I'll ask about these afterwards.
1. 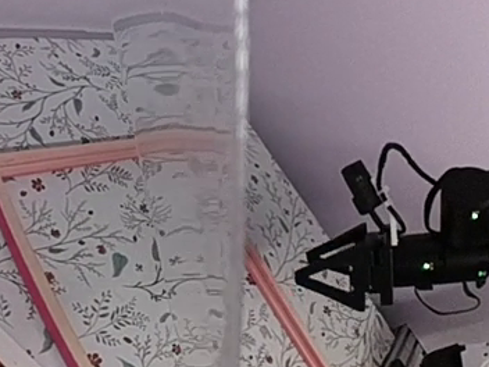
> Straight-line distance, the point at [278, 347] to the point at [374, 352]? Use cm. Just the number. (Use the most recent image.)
24.1
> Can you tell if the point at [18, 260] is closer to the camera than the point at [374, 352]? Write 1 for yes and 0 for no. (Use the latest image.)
1
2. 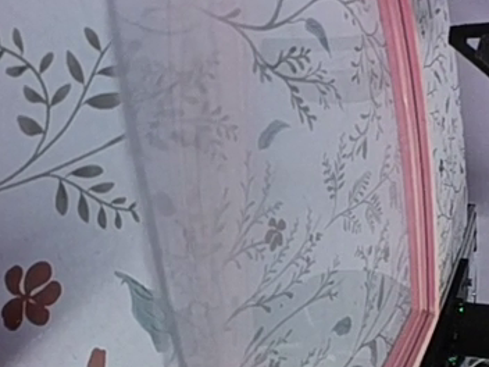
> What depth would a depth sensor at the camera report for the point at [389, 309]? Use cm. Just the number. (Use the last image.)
30.9
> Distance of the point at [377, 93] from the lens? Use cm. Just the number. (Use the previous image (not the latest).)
82.9
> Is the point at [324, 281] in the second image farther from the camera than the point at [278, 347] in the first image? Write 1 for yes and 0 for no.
0
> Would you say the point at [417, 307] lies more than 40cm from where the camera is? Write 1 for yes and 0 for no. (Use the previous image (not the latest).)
1
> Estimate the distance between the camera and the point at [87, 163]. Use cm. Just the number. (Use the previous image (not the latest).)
55.6
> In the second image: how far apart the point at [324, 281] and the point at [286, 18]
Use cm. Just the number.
12.1
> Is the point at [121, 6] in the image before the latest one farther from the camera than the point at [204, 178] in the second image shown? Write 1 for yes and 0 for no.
1
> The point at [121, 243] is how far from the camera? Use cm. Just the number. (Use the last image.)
12.3
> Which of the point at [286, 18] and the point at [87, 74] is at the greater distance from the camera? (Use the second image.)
point at [286, 18]
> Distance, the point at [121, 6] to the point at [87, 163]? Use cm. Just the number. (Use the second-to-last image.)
30.2
